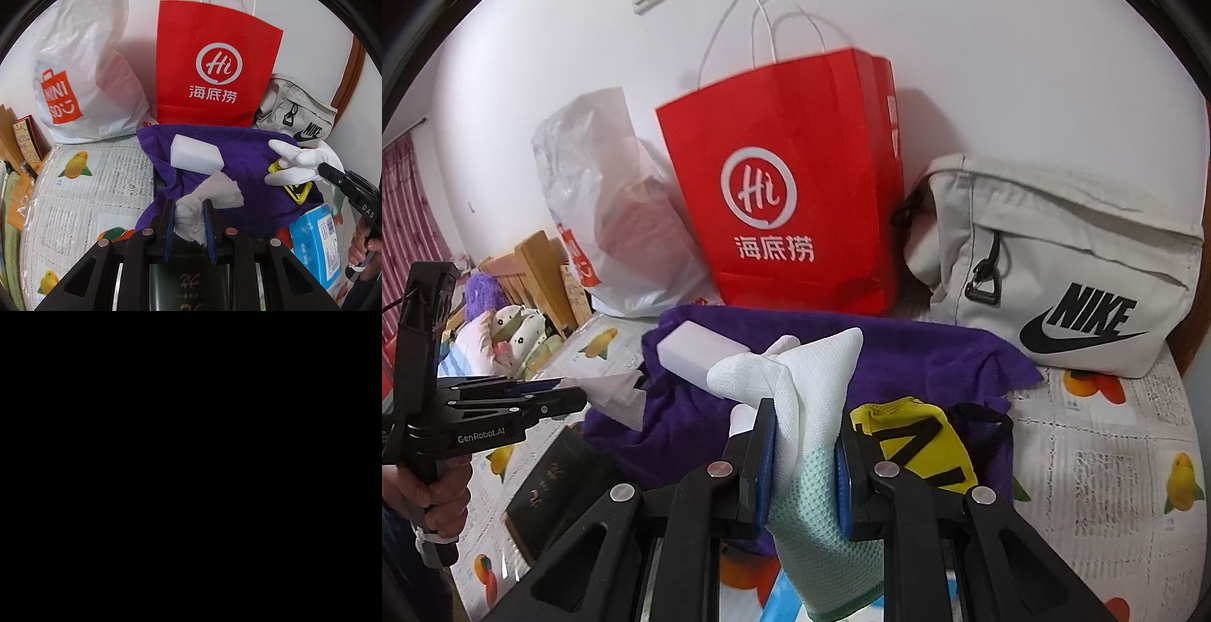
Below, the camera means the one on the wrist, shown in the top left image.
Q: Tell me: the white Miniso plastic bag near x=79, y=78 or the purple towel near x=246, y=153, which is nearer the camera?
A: white Miniso plastic bag
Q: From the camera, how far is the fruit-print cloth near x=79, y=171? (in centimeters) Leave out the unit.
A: 22.0
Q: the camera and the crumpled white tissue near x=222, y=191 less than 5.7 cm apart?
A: Nope
